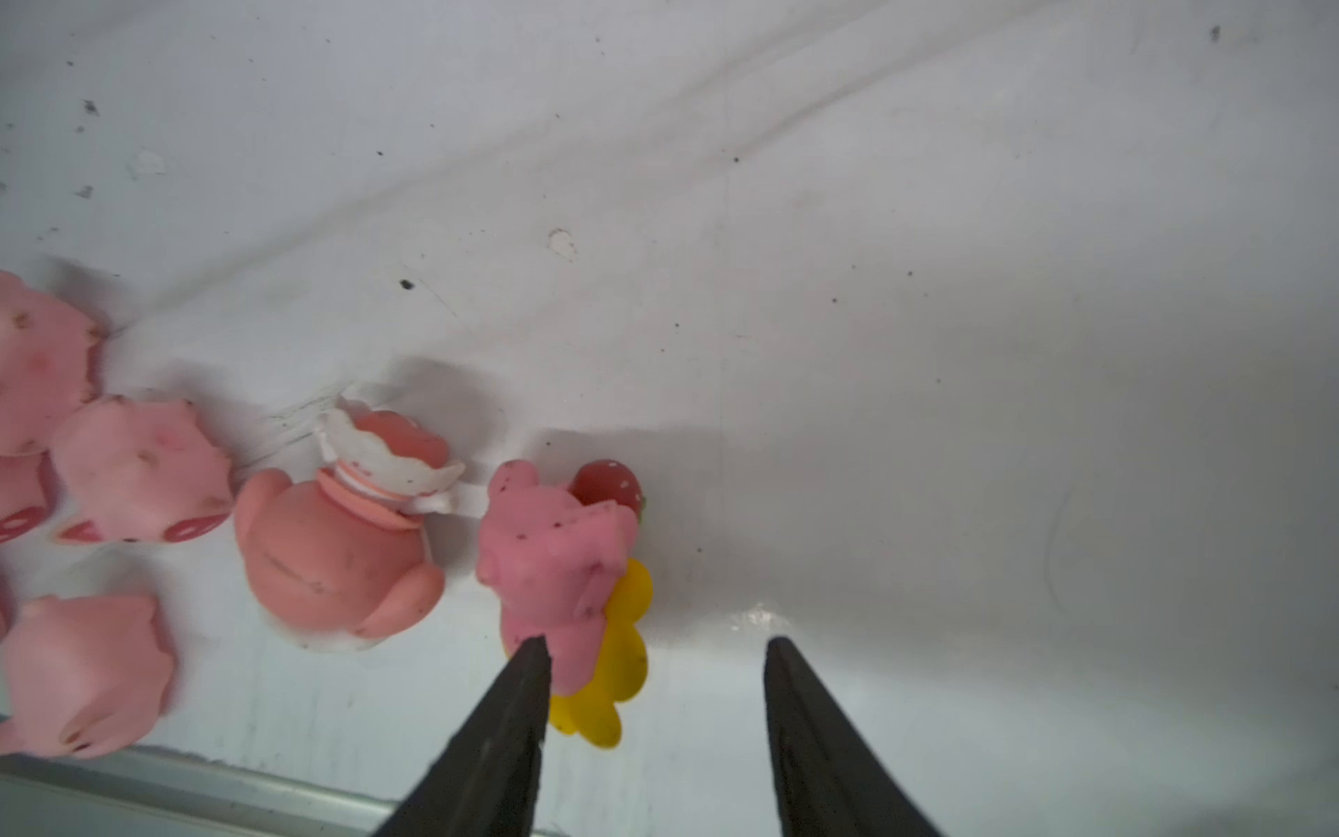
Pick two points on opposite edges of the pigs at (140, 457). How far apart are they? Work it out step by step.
Physical size: about 3.7 cm
Edges: (139, 400), (143, 541)
Size in the image = sqrt((143 - 139)^2 + (541 - 400)^2) = 141 px
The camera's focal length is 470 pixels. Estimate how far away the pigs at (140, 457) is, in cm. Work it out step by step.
Depth = focal length * physical size / size in the image = 470 * 3.7 / 141 = 12.3 cm
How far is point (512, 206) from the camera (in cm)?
14.4
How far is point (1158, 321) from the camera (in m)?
0.137
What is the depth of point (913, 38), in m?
0.138
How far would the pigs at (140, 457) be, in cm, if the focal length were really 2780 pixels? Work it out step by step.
Depth = focal length * physical size / size in the image = 2780 * 3.7 / 141 = 73.0 cm
